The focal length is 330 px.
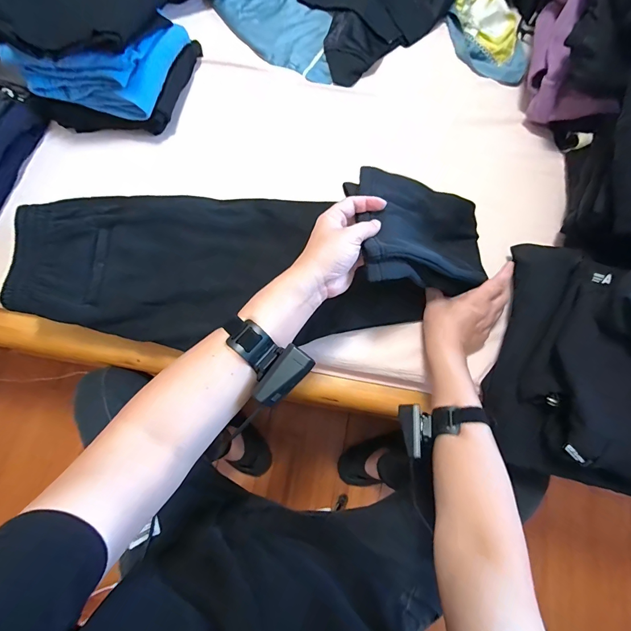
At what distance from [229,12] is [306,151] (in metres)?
0.36

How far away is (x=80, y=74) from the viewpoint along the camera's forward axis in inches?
22.94

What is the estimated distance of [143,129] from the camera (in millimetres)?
684

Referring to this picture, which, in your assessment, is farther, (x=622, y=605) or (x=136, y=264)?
(x=622, y=605)

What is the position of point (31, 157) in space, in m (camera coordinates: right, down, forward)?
(-0.527, -0.292, 0.651)

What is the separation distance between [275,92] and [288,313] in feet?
1.79

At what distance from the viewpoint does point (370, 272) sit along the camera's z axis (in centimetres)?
39.7

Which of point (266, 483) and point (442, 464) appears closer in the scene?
point (442, 464)

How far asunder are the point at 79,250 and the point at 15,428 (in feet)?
3.01

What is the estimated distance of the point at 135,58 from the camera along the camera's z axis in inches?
23.27

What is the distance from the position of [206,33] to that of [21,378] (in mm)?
1094

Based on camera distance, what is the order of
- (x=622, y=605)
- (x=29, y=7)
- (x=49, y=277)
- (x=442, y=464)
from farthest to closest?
(x=622, y=605)
(x=29, y=7)
(x=49, y=277)
(x=442, y=464)

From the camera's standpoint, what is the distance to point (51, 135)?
0.67 metres

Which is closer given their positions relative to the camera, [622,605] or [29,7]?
[29,7]

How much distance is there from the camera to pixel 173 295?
534 mm

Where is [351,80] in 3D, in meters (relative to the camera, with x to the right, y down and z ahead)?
(0.078, -0.484, 0.688)

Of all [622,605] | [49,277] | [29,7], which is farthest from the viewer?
[622,605]

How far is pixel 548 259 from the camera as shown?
1.633 ft

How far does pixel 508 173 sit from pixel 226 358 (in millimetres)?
637

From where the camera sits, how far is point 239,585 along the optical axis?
30.3 centimetres

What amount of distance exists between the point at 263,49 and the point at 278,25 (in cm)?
7.6

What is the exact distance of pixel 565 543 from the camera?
91.2cm

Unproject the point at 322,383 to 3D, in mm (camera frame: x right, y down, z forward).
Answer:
(13, 112, 543)
